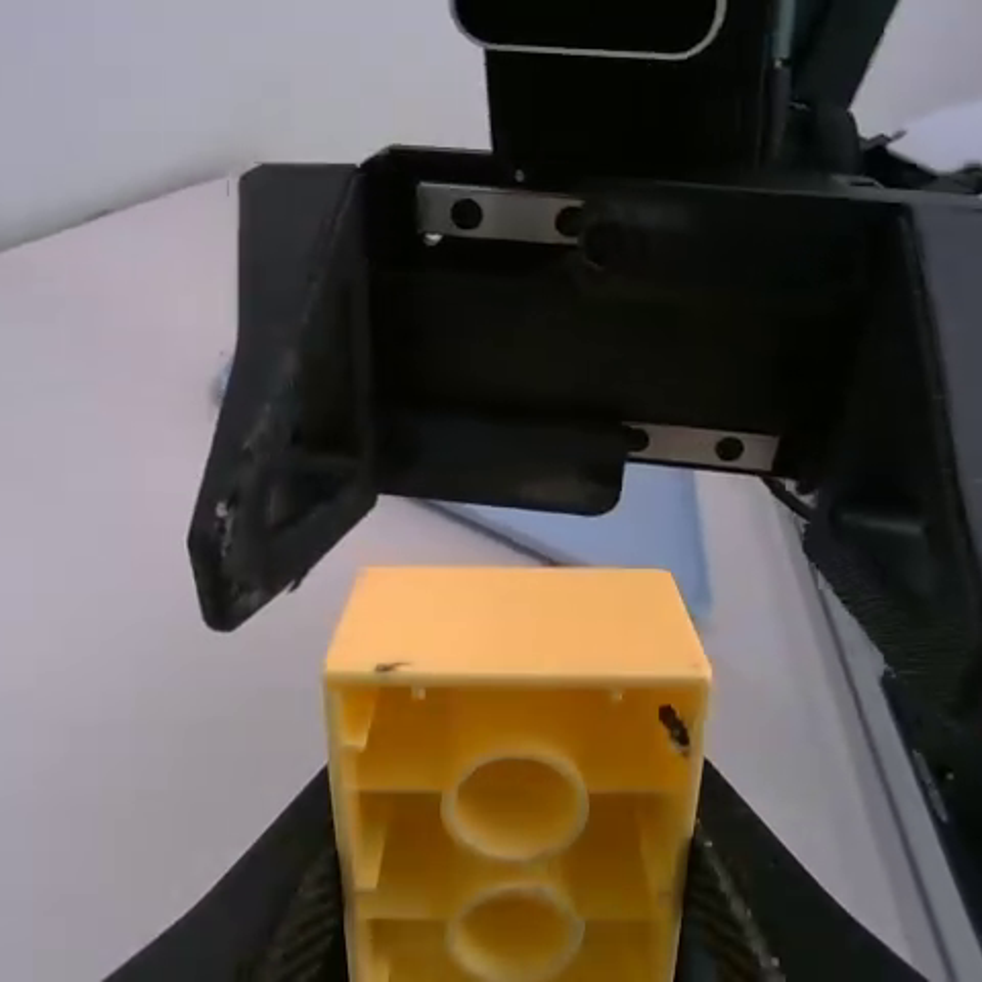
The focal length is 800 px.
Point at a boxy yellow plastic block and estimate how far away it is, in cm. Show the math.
Pixel: (516, 710)
Opposite edges: (332, 775), (700, 775)
Apparent size = 700 - 332 = 368 px
True size ≈ 3.0 cm
Depth = focal length * true size / apparent size = 800 * 3.0 / 368 = 6.5 cm
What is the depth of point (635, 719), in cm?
6.7
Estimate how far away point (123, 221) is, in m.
0.68
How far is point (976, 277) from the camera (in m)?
0.11
